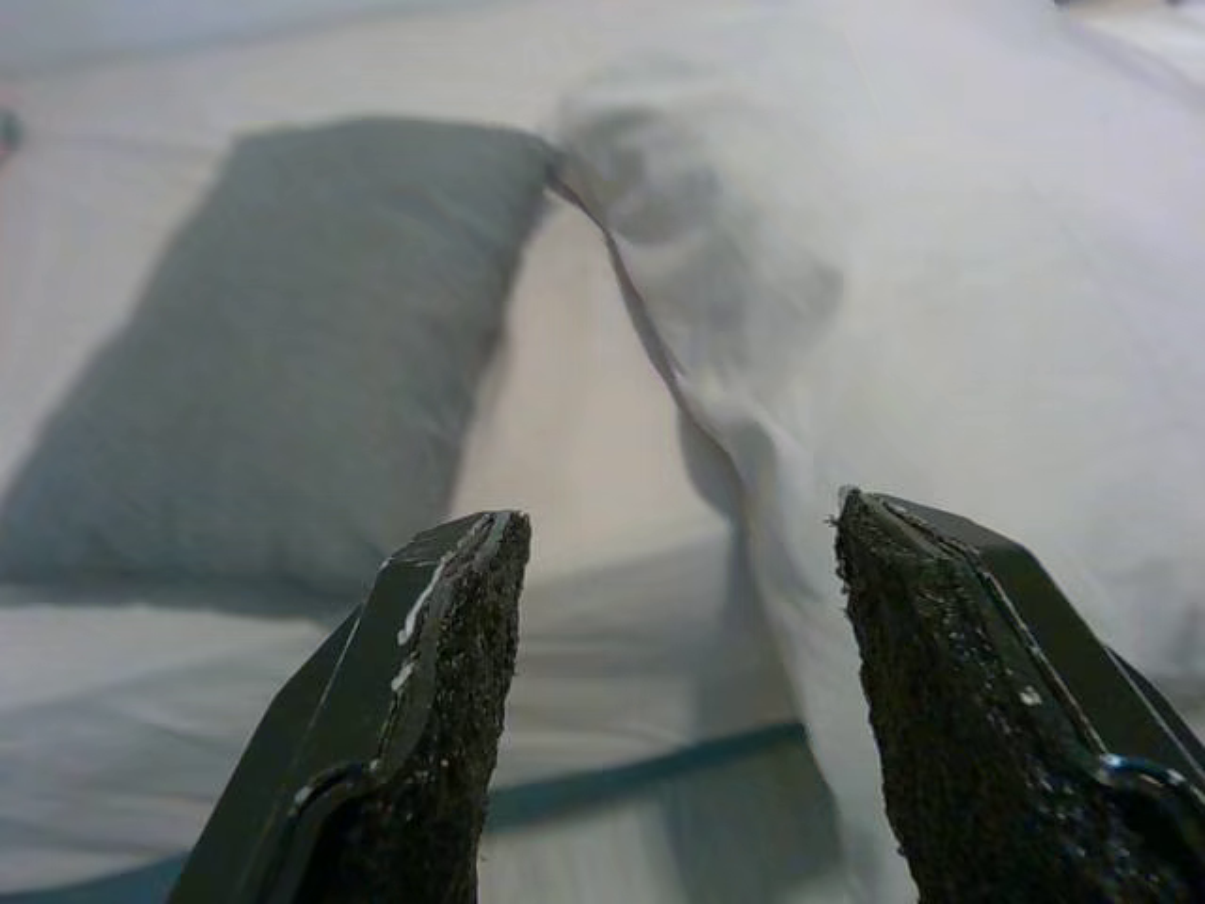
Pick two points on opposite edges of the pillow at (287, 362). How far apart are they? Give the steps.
Physical size ≈ 21.8 cm
Edge pixels: (135, 315), (467, 419)
Size in pixels = √((467 - 135)² + (419 - 315)²) = 348 px
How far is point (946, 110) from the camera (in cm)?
41.4
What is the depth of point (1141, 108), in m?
0.409
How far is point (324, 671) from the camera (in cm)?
6.9
